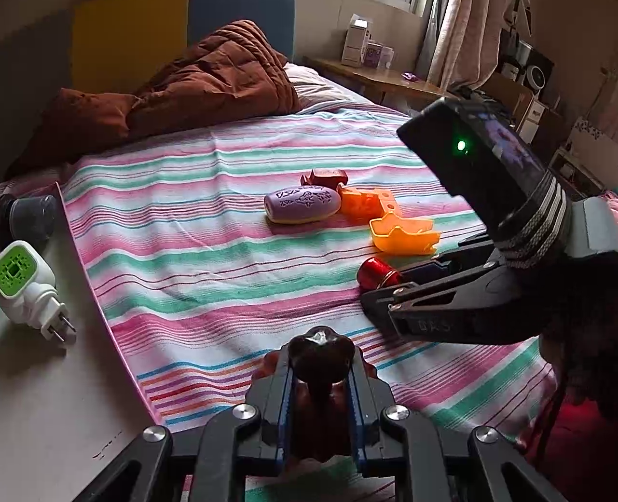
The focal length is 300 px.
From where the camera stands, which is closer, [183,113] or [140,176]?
[140,176]

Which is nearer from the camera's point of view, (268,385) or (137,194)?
(268,385)

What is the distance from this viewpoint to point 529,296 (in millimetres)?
87

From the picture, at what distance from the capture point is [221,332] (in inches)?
7.03

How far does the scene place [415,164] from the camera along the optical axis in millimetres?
439

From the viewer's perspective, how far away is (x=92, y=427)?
112mm

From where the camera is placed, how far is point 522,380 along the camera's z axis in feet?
0.578

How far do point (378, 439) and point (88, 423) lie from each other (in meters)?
0.162

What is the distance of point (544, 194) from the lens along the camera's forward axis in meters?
0.081

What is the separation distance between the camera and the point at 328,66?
1015 millimetres

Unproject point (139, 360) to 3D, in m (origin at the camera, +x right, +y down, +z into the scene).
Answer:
(-0.104, 0.064, 0.150)

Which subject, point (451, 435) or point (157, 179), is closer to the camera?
point (451, 435)

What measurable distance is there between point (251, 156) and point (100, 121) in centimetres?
23.5

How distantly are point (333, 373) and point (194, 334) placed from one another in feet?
0.372

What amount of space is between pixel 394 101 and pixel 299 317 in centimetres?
110.9

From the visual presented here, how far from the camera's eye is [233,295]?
203 mm

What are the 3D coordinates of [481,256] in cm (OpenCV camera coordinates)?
(11.7, 0.2, 17.8)
